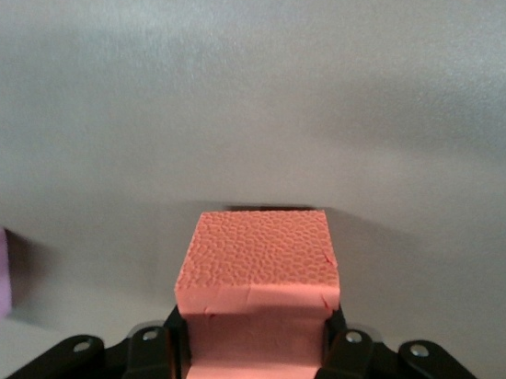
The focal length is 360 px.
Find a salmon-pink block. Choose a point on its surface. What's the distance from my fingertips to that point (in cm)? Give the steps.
Where the fingertips would meet: at (261, 316), depth ≈ 16.4 cm
Salmon-pink block: at (257, 290), depth ≈ 12.2 cm
Ahead = object depth - fingertip depth = 12.2 - 16.4 = -4.2 cm
Right of the fingertips ≈ 0.1 cm
Down from the fingertips ≈ -2.5 cm
Total distance = √(ahead² + right² + down²) = √((-4.2)² + 0.1² + (-2.5)²) = 4.9 cm
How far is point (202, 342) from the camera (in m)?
0.130
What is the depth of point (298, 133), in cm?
17.4
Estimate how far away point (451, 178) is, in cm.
17.2
